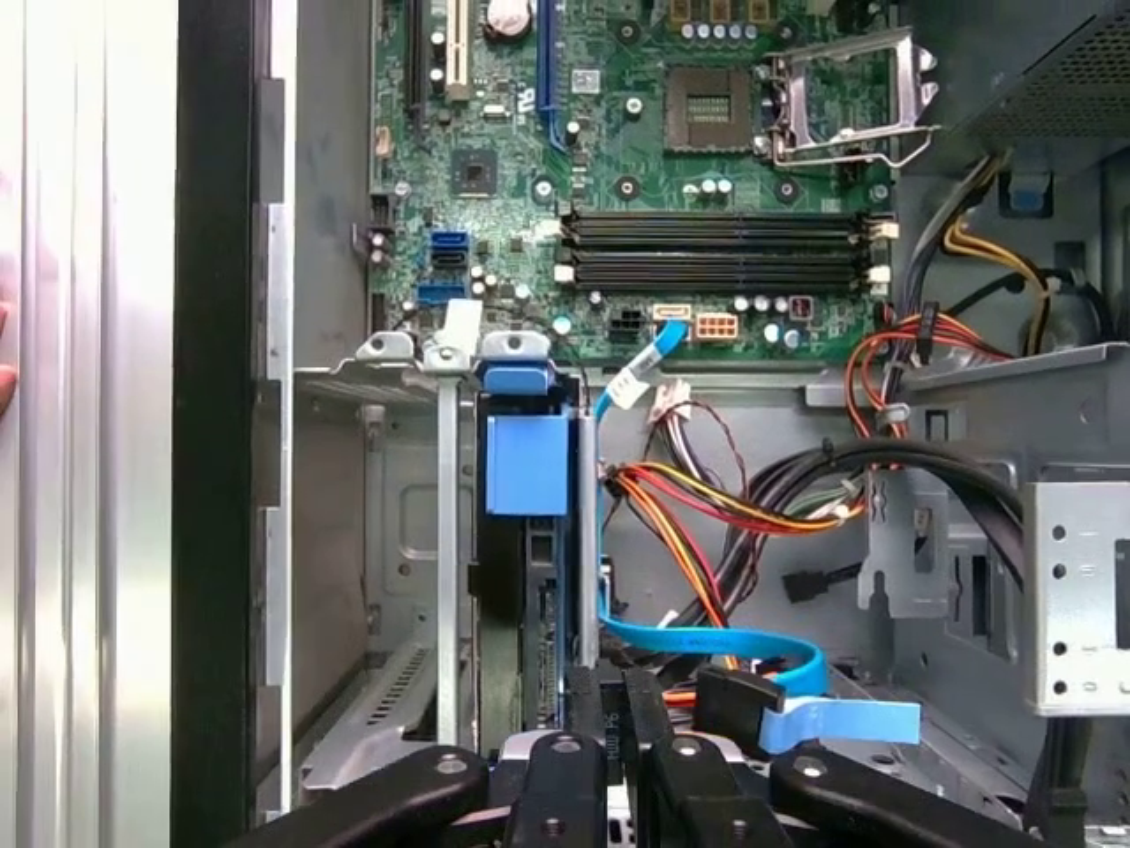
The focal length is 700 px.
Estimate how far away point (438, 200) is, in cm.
32.7
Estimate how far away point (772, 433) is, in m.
0.338
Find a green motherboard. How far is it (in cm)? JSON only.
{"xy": [610, 119], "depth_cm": 32.9}
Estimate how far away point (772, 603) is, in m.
0.340
